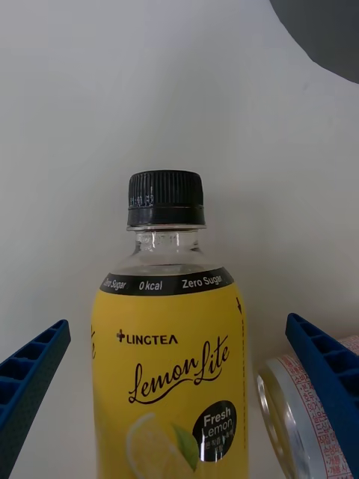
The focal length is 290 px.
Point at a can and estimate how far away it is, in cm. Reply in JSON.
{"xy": [298, 428], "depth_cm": 10.8}
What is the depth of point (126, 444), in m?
0.095
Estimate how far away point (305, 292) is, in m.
0.156
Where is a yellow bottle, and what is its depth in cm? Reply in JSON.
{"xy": [170, 343], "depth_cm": 9.2}
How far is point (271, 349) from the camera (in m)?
0.156
